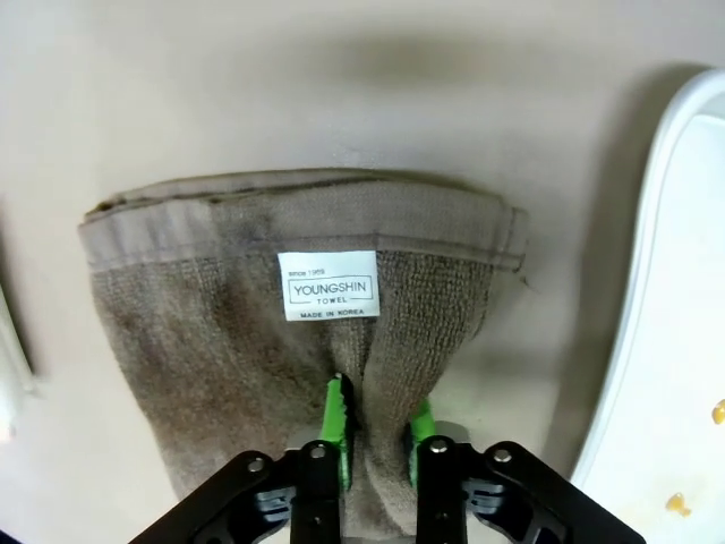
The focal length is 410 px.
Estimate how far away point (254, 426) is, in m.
0.156
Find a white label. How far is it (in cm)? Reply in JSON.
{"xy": [325, 286], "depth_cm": 12.8}
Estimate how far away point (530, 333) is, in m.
0.146
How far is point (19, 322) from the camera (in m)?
0.172
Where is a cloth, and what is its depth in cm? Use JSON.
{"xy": [228, 379], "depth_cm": 14.8}
